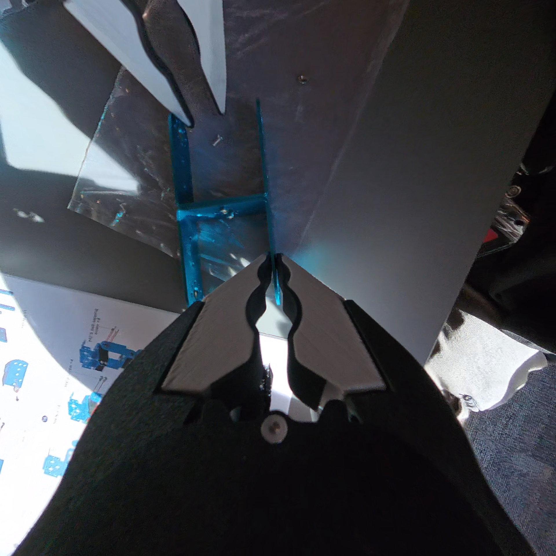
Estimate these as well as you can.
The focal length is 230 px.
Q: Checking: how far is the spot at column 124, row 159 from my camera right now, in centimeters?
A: 17 centimeters
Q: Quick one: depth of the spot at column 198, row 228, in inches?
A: 7 inches
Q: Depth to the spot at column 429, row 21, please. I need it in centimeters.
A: 15 centimeters
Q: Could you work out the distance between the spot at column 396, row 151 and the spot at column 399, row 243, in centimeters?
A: 6 centimeters
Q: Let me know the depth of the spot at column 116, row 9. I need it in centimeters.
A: 10 centimeters
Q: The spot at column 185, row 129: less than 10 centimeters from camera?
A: No
